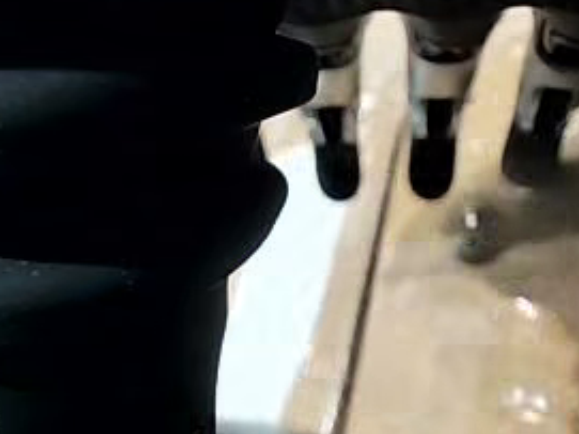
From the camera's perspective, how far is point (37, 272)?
59 mm

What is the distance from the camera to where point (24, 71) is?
0.168 feet

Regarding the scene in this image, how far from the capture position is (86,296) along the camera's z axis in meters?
0.062

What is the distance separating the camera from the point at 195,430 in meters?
0.088

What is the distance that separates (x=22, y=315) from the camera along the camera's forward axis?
0.060 metres

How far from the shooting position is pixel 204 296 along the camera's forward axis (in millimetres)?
74
